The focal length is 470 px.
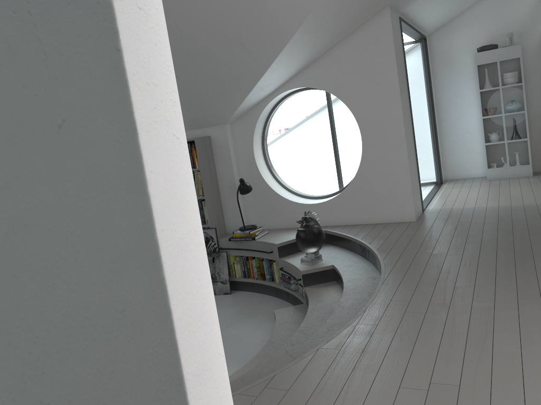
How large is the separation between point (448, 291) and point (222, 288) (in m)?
3.43

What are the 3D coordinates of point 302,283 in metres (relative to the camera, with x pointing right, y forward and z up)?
(0.33, 4.92, -0.85)

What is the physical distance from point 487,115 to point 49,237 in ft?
98.2

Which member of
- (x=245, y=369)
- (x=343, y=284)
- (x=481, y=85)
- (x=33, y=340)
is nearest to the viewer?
(x=33, y=340)

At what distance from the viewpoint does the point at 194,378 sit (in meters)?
1.06

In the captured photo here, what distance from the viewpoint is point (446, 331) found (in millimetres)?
2726

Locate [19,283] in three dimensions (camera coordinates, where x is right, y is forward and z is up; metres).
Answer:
(-0.37, 0.71, -0.12)

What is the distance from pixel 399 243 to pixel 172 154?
156 inches

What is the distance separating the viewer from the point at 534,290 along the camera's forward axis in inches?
122

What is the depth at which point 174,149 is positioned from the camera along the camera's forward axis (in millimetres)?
1051

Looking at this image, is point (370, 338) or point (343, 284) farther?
point (343, 284)

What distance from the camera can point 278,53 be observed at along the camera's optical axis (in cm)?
471

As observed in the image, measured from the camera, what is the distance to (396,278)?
3.71 meters

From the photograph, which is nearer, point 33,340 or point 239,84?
point 33,340

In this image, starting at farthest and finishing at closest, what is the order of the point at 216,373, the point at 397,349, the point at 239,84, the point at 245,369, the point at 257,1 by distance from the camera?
the point at 239,84 > the point at 257,1 > the point at 245,369 > the point at 397,349 > the point at 216,373

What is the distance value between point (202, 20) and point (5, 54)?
3.98 metres

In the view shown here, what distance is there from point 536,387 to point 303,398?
3.39 feet

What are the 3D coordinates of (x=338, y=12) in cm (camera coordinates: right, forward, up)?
(66, 452, 184)

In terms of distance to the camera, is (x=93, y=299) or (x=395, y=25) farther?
(x=395, y=25)

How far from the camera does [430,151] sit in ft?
93.9

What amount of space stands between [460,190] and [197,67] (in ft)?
14.1

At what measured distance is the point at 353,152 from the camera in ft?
139

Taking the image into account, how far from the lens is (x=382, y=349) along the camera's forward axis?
2.64 meters
